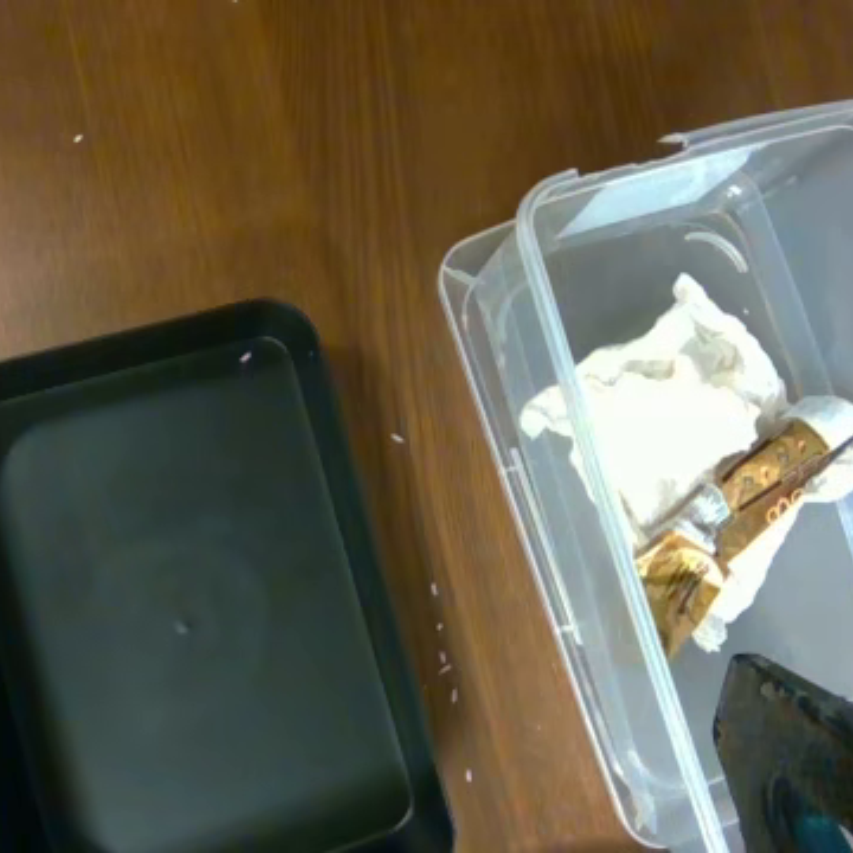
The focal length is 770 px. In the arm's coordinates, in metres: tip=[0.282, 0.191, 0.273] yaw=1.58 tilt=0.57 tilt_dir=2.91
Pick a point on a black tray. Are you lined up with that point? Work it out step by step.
Black tray: pixel (162, 605)
Spot straight below the gripper: (261, 552)
Offset right in the image ~ -0.046 m
Offset up in the image ~ -0.025 m
Image right, in the arm's axes = (cos(yaw), sin(yaw)) = (cos(1.58), sin(1.58)) = (-0.009, 1.000)
Image up, in the arm's axes = (-sin(yaw), cos(yaw)) = (-1.000, -0.009)
Move = offset right * image right + offset up * image up = -0.046 * (-0.009, 1.000) + (-0.025) * (-1.000, -0.009) = (0.025, -0.046) m
Goal = tip + move = (0.282, 0.191) + (0.025, -0.046) = (0.307, 0.145) m
Distance to move = sqrt(0.025**2 + (-0.046)**2) = 0.052 m
Lined up (within 0.02 m)? 0.052 >= 0.02, so no
